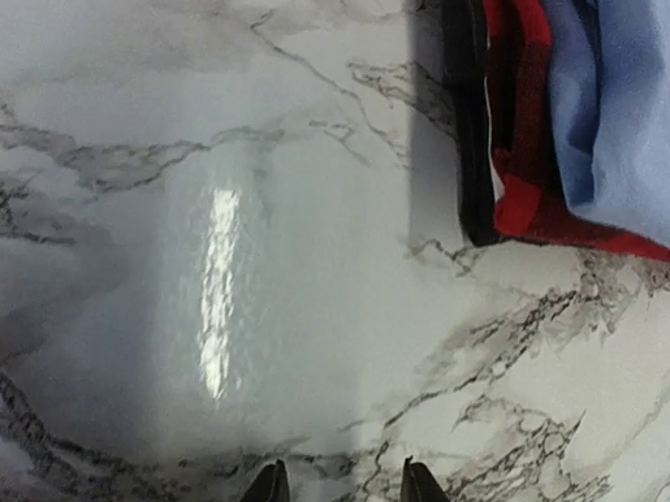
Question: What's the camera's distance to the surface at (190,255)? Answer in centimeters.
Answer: 10.4

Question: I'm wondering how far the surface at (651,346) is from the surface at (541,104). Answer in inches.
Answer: 6.7

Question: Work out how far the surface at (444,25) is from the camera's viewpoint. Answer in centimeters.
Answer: 14.4

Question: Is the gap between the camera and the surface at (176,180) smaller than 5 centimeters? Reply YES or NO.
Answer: NO

